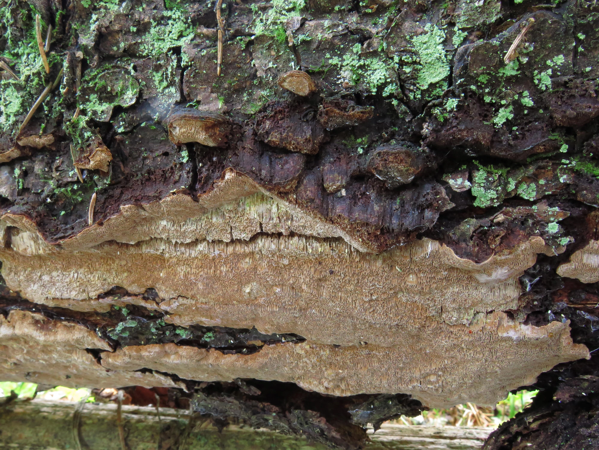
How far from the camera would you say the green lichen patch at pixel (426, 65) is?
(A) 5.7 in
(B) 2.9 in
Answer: (A) 5.7 in
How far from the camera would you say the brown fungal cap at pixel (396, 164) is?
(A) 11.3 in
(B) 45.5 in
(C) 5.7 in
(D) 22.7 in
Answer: (C) 5.7 in
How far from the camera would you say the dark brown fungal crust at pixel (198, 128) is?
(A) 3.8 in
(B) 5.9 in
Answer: (B) 5.9 in
